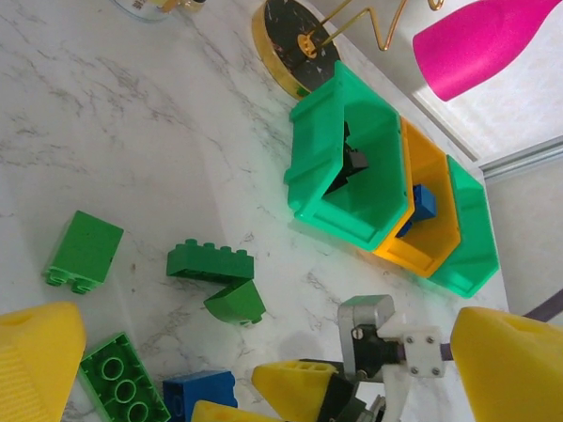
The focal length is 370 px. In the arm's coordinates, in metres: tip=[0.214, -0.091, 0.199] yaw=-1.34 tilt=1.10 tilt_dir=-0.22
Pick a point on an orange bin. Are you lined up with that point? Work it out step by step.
Orange bin: at (420, 252)
Going straight down, the gripper lands at: (68, 347)
Gap right in the picture ≈ 0.370 m
Gap up in the picture ≈ 0.129 m
Picture right, in the arm's axes = (cos(yaw), sin(yaw)) = (cos(-1.34), sin(-1.34)) = (0.229, -0.973)
Picture up, in the arm's axes = (-sin(yaw), cos(yaw)) = (0.973, 0.229)
Move = gap right × picture right + gap up × picture up = 0.370 × (0.229, -0.973) + 0.129 × (0.973, 0.229) = (0.210, -0.330) m
Goal = tip + move = (0.214, -0.091) + (0.210, -0.330) = (0.424, -0.421) m
Distance to move = √(0.210² + (-0.330)²) = 0.391 m
Lined up (within 0.02 m)? 0.391 ≥ 0.02, so no
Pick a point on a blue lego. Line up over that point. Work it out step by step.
Blue lego: at (211, 386)
Going straight down, the gripper lands at: (68, 347)
Gap right in the picture ≈ 0.088 m
Gap up in the picture ≈ -0.022 m
Picture right, in the arm's axes = (cos(yaw), sin(yaw)) = (cos(-1.34), sin(-1.34)) = (0.229, -0.973)
Picture up, in the arm's axes = (-sin(yaw), cos(yaw)) = (0.973, 0.229)
Move = gap right × picture right + gap up × picture up = 0.088 × (0.229, -0.973) + (-0.022) × (0.973, 0.229) = (-0.001, -0.091) m
Goal = tip + move = (0.214, -0.091) + (-0.001, -0.091) = (0.213, -0.182) m
Distance to move = √((-0.001)² + (-0.091)²) = 0.091 m
Lined up before the move (within 0.02 m)? 0.091 ≥ 0.02, so no
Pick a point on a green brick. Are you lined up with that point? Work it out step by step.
Green brick: at (121, 391)
Going straight down, the gripper lands at: (68, 347)
Gap right in the picture ≈ 0.032 m
Gap up in the picture ≈ -0.024 m
Picture right, in the arm's axes = (cos(yaw), sin(yaw)) = (cos(-1.34), sin(-1.34)) = (0.229, -0.973)
Picture up, in the arm's axes = (-sin(yaw), cos(yaw)) = (0.973, 0.229)
Move = gap right × picture right + gap up × picture up = 0.032 × (0.229, -0.973) + (-0.024) × (0.973, 0.229) = (-0.016, -0.037) m
Goal = tip + move = (0.214, -0.091) + (-0.016, -0.037) = (0.198, -0.128) m
Distance to move = √((-0.016)² + (-0.037)²) = 0.040 m
Lined up (within 0.02 m)? 0.040 ≥ 0.02, so no
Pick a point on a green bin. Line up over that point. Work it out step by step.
Green bin: at (341, 102)
Going straight down, the gripper lands at: (68, 347)
Gap right in the picture ≈ 0.193 m
Gap up in the picture ≈ 0.247 m
Picture right, in the arm's axes = (cos(yaw), sin(yaw)) = (cos(-1.34), sin(-1.34)) = (0.229, -0.973)
Picture up, in the arm's axes = (-sin(yaw), cos(yaw)) = (0.973, 0.229)
Move = gap right × picture right + gap up × picture up = 0.193 × (0.229, -0.973) + 0.247 × (0.973, 0.229) = (0.285, -0.131) m
Goal = tip + move = (0.214, -0.091) + (0.285, -0.131) = (0.499, -0.222) m
Distance to move = √(0.285² + (-0.131)²) = 0.314 m
Lined up before the move (within 0.02 m)? 0.314 ≥ 0.02, so no
